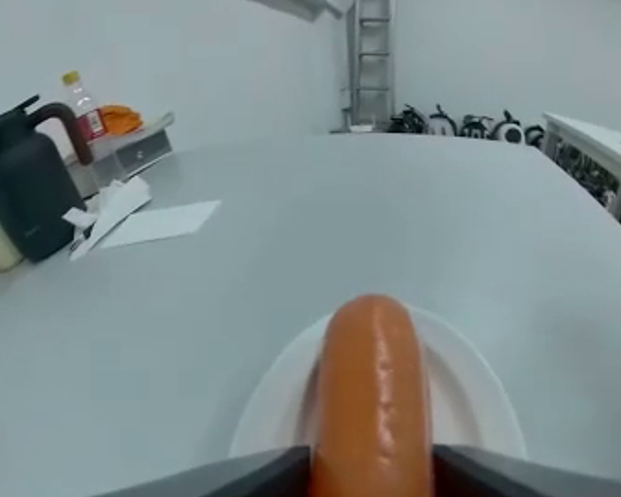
Say the depth of the orange sausage at (366, 486). Use cm. Return JSON.
Answer: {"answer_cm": 6}
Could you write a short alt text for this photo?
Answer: A gripper holds a sausage over a white plate on a light grey table, with a dark jug and papers in the background.
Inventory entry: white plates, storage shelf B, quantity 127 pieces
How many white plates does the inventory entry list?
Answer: 127 pieces
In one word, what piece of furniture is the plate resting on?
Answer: Table
Estimate how far point (200, 156) lies from the small white plate at (490, 390) in the physical scene. Use cm. Return JSON.
Answer: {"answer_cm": 66}
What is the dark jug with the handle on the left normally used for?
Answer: It is normally used for holding and pouring drinks.
quick check: point (501, 69) or the small white plate at (490, 390) closer to cam? Return JSON.
Answer: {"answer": "small white plate at (490, 390)"}
Point (398, 87) closer than 200 cm to the lens? Return JSON.
Answer: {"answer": false}
